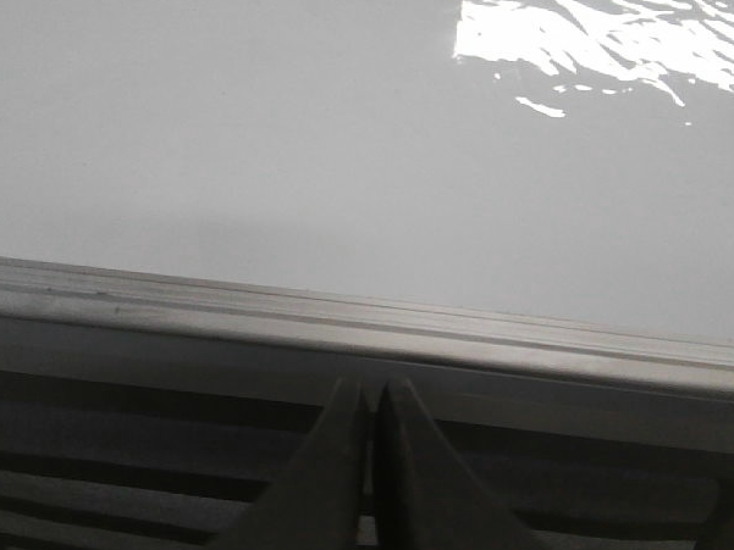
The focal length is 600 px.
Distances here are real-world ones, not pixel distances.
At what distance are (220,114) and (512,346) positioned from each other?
0.414 ft

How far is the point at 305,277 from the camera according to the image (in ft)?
0.67

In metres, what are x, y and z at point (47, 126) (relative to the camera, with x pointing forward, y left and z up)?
(0.204, 0.108, 0.050)

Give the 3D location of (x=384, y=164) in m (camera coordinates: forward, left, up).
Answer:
(0.205, -0.006, 0.038)

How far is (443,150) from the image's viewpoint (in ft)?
0.67

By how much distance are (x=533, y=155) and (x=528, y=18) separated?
0.05m

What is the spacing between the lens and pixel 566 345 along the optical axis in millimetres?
202

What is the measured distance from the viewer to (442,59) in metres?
0.21

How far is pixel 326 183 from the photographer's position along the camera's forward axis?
205 millimetres

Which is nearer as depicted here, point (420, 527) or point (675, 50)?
point (420, 527)

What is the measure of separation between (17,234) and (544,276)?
176 millimetres

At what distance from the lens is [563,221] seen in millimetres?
204

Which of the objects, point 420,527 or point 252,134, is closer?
point 420,527

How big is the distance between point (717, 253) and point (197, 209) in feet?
0.58

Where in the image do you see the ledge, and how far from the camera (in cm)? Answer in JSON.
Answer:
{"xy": [387, 335], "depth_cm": 19.9}

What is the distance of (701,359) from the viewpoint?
20.1 centimetres

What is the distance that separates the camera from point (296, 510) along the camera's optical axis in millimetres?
72
